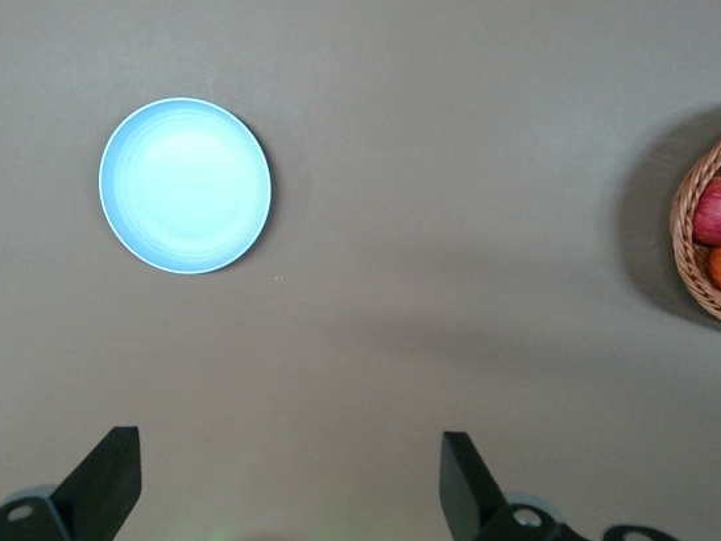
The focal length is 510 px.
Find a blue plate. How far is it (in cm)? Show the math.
Location: (185, 184)
Edge pixels: (185, 98), (185, 273)
Apparent size = 273 − 98 = 175 px
True size ≈ 20.0 cm
Distance = focal length × true size ÷ apparent size = 510 × 20.0 ÷ 175 = 58.3 cm
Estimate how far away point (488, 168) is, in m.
0.59
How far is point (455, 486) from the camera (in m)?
0.13
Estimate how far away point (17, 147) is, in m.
0.60
